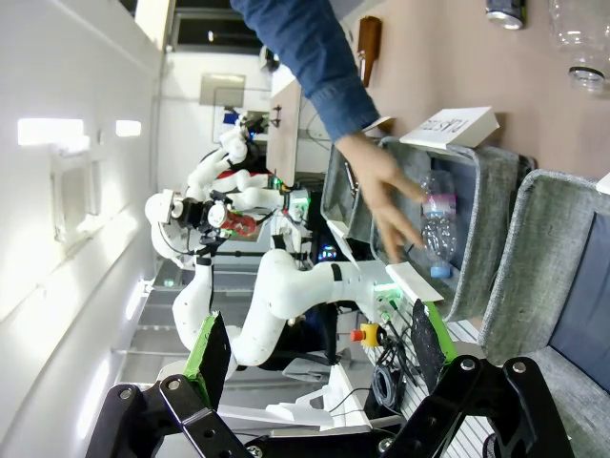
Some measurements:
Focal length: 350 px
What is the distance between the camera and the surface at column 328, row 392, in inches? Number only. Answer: 47.7
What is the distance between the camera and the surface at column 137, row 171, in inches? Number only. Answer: 175.6
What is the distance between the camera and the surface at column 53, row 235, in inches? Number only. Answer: 90.4
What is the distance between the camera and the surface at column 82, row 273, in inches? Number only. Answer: 110.2
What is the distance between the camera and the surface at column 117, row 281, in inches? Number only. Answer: 149.1
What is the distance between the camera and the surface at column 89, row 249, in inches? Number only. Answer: 117.2
